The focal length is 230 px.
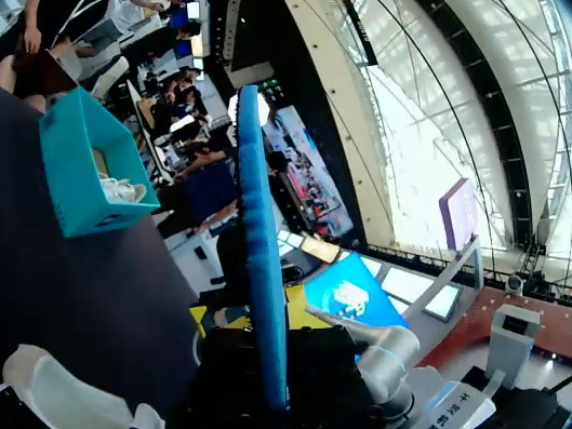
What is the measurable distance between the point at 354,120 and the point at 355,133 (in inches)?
13.08

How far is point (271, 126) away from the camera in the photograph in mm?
6123

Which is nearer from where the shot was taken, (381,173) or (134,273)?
(134,273)

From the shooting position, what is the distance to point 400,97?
13.646ft

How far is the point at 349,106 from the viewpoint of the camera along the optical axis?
502.9 cm

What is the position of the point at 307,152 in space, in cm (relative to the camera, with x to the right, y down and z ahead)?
(61.2, -173.9, 629.3)

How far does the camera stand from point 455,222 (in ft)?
6.106

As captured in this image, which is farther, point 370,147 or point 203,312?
point 370,147

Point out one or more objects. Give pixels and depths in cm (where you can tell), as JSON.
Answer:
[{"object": "shoe", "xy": [124, 189], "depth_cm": 49.0}, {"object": "insole", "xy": [261, 278]}]

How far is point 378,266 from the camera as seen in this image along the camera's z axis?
441.2 cm

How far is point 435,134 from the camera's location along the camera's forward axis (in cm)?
382.0

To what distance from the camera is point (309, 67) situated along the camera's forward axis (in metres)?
4.830

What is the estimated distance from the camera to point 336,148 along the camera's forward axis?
5813 millimetres

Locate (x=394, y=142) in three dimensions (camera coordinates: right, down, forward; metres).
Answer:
(2.606, -1.747, 4.892)

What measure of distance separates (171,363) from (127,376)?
190mm

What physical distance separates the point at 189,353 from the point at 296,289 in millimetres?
566

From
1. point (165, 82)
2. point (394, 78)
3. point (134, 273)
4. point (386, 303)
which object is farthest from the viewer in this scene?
point (394, 78)

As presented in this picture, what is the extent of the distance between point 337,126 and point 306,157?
1.355 m
